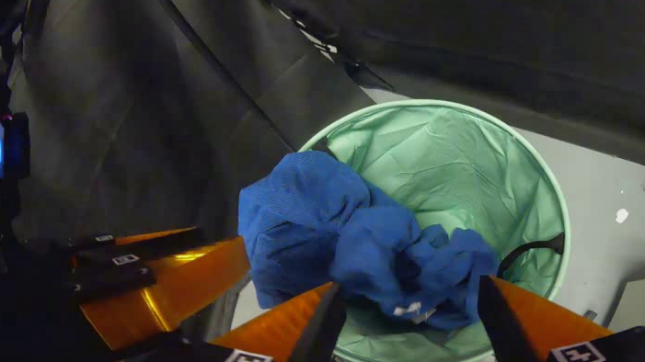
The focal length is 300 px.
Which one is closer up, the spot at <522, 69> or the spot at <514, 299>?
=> That's the spot at <514, 299>.
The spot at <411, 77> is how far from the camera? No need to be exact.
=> About 0.86m from the camera.
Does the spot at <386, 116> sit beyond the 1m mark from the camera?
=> no
